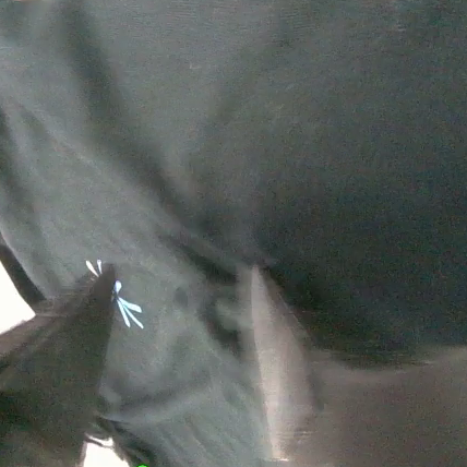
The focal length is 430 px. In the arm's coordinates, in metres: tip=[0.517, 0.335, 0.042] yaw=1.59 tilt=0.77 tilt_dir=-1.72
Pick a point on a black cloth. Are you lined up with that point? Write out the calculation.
Black cloth: pixel (182, 120)
Where the gripper would land if it went straight down: (209, 251)
Gap right in the picture ≈ -0.011 m
Gap up in the picture ≈ 0.049 m
Picture right, in the arm's axes = (cos(yaw), sin(yaw)) = (cos(1.59), sin(1.59)) = (-0.019, 1.000)
Picture up, in the arm's axes = (-sin(yaw), cos(yaw)) = (-1.000, -0.019)
Move = gap right * picture right + gap up * picture up = -0.011 * (-0.019, 1.000) + 0.049 * (-1.000, -0.019) = (-0.049, -0.012) m
New position = tip + move = (0.517, 0.335) + (-0.049, -0.012) = (0.468, 0.323) m
Length of the move = sqrt((-0.049)^2 + (-0.012)^2) = 0.050 m
Lined up (within 0.02 m)? 0.050 >= 0.02, so no
